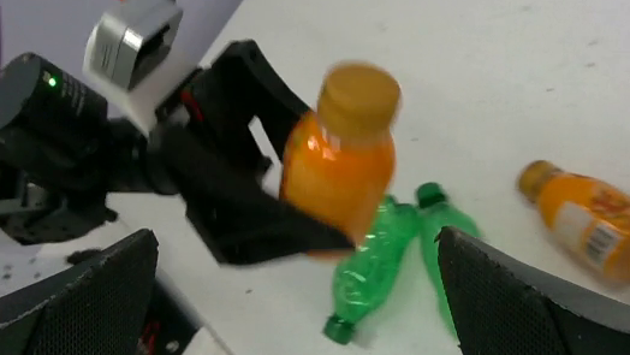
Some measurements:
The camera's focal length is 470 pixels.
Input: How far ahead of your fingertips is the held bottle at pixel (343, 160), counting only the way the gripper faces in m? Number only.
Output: 0.07
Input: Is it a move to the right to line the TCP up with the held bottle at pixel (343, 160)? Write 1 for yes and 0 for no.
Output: 1
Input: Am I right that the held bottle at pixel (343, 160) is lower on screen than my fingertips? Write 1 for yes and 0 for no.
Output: 0
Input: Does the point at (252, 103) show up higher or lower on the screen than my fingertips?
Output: higher
